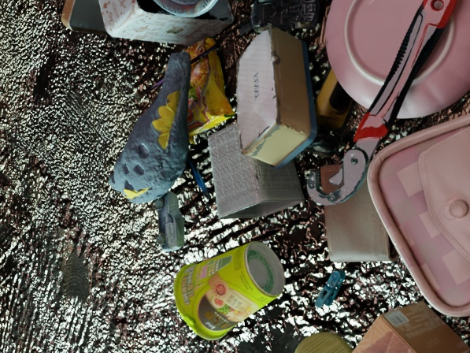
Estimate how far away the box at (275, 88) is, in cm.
89.2
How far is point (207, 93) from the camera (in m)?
1.029
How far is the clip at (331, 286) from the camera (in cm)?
91.0
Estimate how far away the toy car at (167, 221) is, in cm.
110.3
